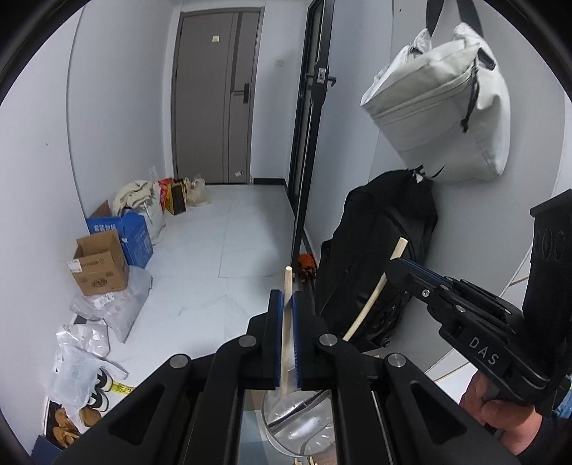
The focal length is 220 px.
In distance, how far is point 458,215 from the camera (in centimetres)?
31.0

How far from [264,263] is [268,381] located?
4.052ft

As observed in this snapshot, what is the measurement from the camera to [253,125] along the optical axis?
1.988 metres

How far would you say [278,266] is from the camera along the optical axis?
4.208ft

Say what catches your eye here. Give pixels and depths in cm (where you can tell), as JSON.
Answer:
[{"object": "black bag", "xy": [379, 250], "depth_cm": 37.5}, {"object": "tiled floor", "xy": [232, 233], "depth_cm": 152.5}, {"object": "clear glass container", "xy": [304, 422]}, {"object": "white bag", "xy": [447, 100], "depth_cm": 15.0}]

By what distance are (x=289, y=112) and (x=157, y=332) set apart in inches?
85.15

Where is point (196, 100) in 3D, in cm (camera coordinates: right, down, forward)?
(-88.6, -143.2, 173.3)

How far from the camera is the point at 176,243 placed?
135.3 cm

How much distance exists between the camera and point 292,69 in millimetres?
1668

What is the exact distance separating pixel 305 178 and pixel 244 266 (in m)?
0.650

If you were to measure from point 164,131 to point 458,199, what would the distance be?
240.5cm

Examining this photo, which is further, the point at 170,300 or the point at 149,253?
the point at 149,253

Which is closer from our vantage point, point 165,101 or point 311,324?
point 311,324

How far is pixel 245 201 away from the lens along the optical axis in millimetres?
1982

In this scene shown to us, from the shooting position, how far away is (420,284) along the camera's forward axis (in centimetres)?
12.4

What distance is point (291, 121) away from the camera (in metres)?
2.011

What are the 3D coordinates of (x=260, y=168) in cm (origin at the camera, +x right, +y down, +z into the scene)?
(-26.7, -81.9, 229.5)

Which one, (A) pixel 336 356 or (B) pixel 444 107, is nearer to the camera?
(A) pixel 336 356
